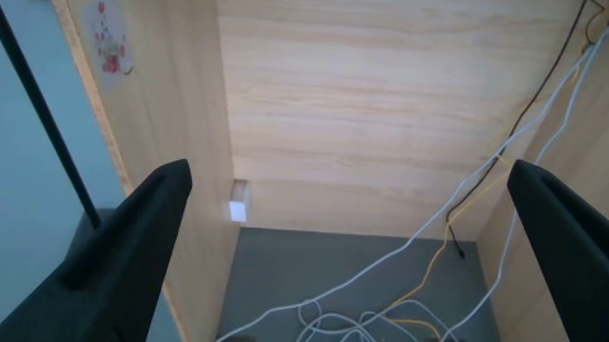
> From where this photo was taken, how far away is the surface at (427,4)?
Depth: 0.855 metres.
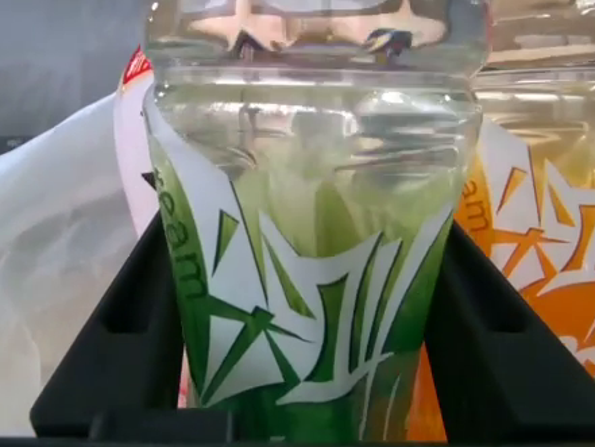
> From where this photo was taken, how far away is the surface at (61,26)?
Depth: 0.451 metres.
